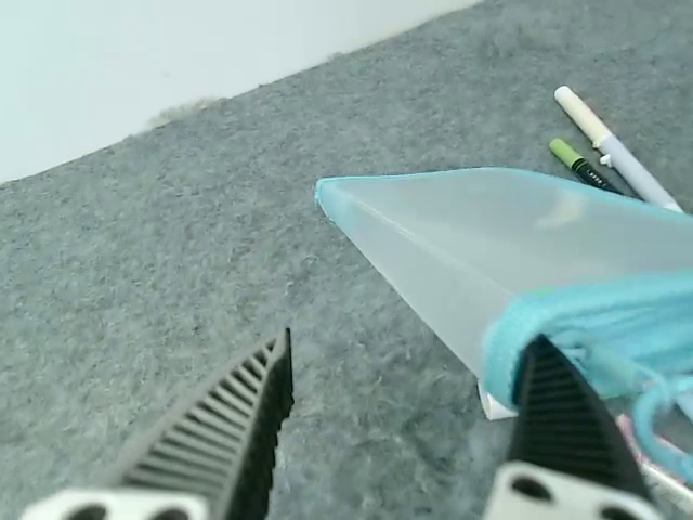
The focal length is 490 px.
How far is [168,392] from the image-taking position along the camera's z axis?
0.251 m

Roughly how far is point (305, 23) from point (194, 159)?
0.139m

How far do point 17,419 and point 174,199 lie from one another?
0.156 m

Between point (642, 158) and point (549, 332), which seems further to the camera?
point (642, 158)

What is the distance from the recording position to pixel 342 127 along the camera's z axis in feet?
1.119

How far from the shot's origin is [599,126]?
292 millimetres

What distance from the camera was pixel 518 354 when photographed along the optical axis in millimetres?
109

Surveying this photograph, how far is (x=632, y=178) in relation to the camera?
27.1cm

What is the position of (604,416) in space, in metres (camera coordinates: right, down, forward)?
(0.046, 0.027, 0.087)

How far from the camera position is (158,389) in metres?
0.253

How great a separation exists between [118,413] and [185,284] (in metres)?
0.077

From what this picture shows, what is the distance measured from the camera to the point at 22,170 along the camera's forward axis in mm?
365

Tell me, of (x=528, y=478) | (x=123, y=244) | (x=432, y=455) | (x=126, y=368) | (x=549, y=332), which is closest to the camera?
(x=528, y=478)

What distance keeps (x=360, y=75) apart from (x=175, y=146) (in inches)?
5.83

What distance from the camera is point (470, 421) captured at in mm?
218

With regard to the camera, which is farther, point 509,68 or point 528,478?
point 509,68

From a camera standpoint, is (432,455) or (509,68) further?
(509,68)

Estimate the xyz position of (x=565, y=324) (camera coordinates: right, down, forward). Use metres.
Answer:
(0.052, 0.014, 0.115)

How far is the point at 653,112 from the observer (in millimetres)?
297

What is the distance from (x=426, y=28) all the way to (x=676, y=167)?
0.214 m

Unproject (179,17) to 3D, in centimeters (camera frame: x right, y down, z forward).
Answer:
(-11.7, -17.4, 34.8)

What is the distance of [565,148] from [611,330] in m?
0.197

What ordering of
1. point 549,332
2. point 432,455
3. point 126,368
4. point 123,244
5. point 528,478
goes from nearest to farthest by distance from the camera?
point 528,478 → point 549,332 → point 432,455 → point 126,368 → point 123,244
